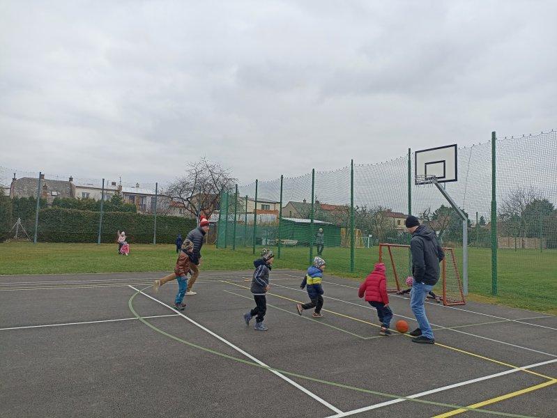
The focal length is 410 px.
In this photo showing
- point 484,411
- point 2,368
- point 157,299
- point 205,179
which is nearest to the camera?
point 484,411

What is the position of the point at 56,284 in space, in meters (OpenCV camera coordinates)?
(-6.53, 2.23, 12.13)

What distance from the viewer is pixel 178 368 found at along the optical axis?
5.25 metres

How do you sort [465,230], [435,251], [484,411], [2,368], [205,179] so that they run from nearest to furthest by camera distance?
[484,411] < [2,368] < [435,251] < [465,230] < [205,179]

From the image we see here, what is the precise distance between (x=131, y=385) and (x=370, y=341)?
3.83 meters

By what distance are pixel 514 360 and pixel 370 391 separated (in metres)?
2.72

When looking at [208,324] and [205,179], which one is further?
[205,179]

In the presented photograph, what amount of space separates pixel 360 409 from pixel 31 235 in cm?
3131

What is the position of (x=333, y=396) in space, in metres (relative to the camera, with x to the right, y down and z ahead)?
(0.60, 2.04, 4.46)

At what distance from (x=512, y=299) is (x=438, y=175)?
4151 mm

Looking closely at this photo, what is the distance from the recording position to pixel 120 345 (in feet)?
20.6

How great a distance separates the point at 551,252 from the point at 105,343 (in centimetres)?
1209

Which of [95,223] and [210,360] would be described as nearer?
[210,360]

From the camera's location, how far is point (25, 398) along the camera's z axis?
4.23m

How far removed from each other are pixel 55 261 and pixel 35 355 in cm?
1430

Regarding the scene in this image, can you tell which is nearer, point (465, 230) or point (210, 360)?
point (210, 360)

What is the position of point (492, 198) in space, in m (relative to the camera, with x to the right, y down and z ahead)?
(6.45, -0.30, 12.41)

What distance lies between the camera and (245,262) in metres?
20.8

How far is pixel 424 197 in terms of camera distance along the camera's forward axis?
14461 millimetres

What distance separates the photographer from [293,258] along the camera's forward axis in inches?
872

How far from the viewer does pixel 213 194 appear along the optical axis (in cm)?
4562

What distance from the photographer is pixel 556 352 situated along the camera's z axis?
6.43 meters

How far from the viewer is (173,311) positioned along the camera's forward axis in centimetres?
880
